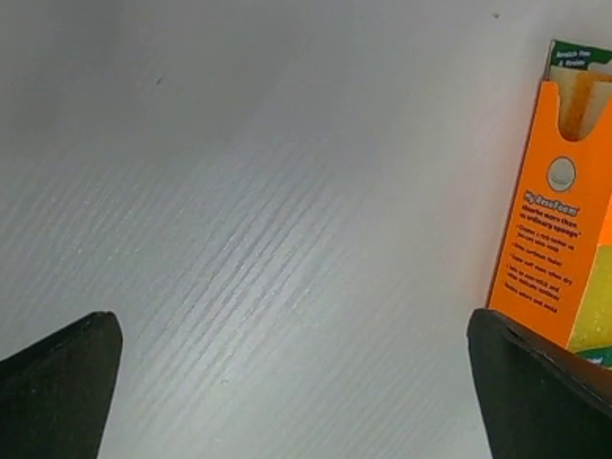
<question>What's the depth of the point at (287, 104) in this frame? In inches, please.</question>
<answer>About 9 in.</answer>
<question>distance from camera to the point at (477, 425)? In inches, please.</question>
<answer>About 12 in.</answer>
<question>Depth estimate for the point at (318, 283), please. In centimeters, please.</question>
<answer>About 24 cm.</answer>
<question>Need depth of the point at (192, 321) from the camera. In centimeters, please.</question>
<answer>About 23 cm.</answer>
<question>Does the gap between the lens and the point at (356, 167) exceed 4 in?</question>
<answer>Yes.</answer>
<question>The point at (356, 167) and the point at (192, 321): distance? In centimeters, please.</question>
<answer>About 8 cm.</answer>
